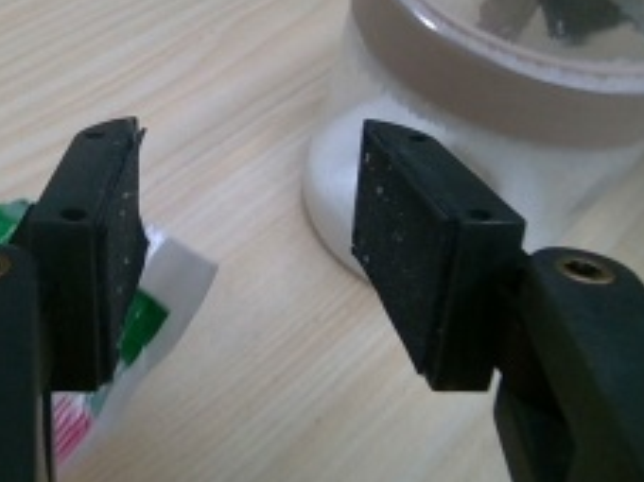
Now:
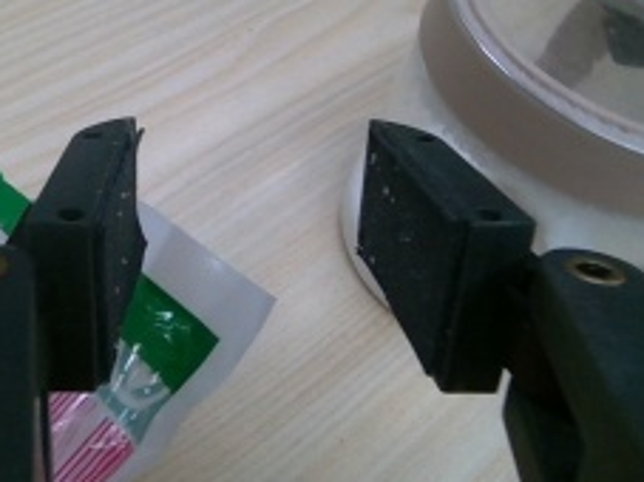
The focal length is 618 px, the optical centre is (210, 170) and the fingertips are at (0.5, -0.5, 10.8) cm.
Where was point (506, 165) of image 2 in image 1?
[440, 113]
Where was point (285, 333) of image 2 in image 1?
[258, 319]
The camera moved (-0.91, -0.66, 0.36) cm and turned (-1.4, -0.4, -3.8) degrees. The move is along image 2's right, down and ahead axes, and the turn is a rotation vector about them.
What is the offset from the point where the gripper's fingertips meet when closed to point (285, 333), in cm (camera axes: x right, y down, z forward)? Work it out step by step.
Match in image 1: (258, 319)
Lens distortion: small
Corrected for the turn = (258, 319) rotated by (1.4, 0.4, 3.8) degrees = (253, 306)
Shift in x = 253 − 285 = -32 px
Pixels from centre = 253 − 210 = 43 px
Depth = (focal length × move right − pixels from centre × move ahead) / shift = (618 × (-0.91) − 43 × 0.36) / (-32) = (-562.38 − 15.48) / (-32) = -577.86 / (-32) = 18.1 cm
Right of the camera = (x − centre x) × depth / focal length = (285 − 210) × 18.1 / 618 = 2.2 cm
Down from the camera = (y − centre y) × depth / focal length = (333 − 170) × 18.1 / 618 = 4.8 cm
From the fingertips = (right, down, depth) − fingertips = (2.2, 4.8, 18.1) − (0.5, -0.5, 10.8) = (1.7, 5.3, 7.3) cm
If I closed now, would that point be between the fingertips? no
